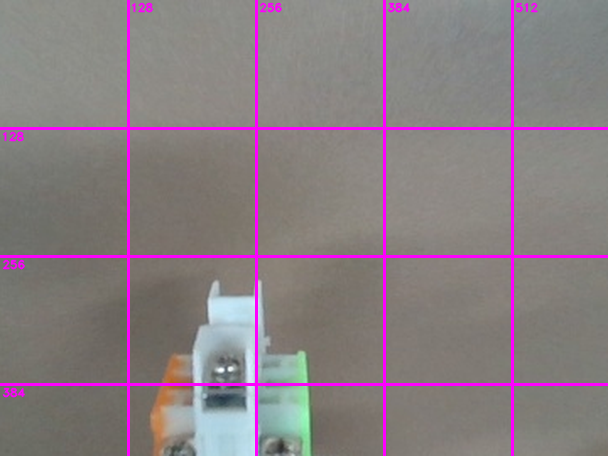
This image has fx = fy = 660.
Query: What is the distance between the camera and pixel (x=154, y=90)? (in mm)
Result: 164
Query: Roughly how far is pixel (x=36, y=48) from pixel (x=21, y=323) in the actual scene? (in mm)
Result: 73
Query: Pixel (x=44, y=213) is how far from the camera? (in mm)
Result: 169
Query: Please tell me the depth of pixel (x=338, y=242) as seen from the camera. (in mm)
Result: 179
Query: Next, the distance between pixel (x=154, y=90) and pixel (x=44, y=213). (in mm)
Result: 43
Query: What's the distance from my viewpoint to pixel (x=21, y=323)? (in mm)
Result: 176
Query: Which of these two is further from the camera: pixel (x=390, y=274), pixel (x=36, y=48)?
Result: pixel (x=390, y=274)
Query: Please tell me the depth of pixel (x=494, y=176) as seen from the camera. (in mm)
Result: 178
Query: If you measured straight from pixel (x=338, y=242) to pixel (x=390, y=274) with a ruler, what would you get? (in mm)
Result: 18
